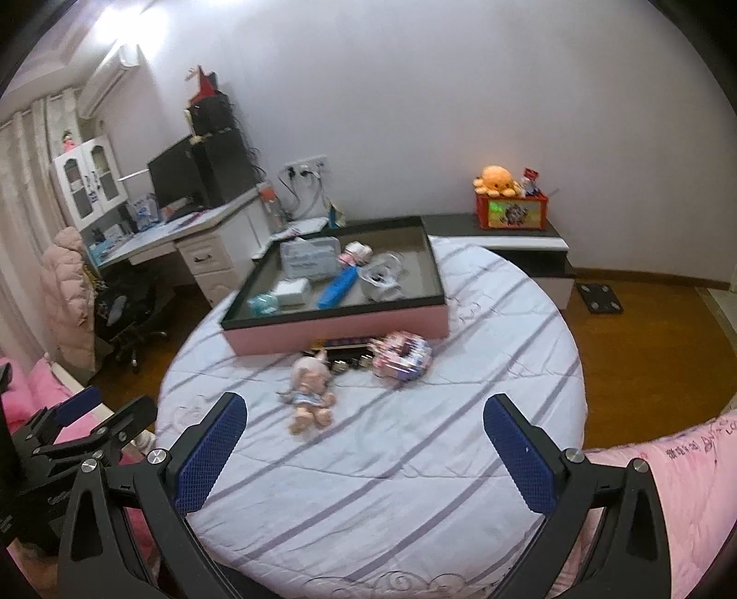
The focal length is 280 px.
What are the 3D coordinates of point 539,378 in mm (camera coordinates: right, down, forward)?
(176, 62, 241)

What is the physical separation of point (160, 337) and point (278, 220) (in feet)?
4.332

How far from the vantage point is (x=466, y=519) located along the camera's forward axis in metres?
0.163

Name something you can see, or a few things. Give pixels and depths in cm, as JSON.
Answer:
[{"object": "pink toy", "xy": [402, 355], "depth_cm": 28.5}, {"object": "doll", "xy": [310, 386], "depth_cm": 26.2}, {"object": "round table", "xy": [415, 484], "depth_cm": 19.7}, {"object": "pink tray", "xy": [336, 330], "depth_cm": 31.9}]

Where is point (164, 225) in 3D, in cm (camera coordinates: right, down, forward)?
(-127.7, -58.3, 143.3)

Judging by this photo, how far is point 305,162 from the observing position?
1323mm

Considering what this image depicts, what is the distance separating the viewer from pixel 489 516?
15.9 centimetres

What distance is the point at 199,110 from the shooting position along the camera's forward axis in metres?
0.923

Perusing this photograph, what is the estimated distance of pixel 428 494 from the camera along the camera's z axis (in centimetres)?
18.7

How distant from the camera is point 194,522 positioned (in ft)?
0.607

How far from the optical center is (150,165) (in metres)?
1.262

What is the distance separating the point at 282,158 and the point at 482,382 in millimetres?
1516

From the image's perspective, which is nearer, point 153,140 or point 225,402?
point 225,402

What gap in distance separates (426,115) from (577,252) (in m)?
1.118

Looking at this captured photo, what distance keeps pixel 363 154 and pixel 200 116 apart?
0.853 m

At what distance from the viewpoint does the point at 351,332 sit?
320 millimetres

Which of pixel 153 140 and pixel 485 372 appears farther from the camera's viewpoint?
pixel 153 140

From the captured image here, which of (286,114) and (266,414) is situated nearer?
(266,414)
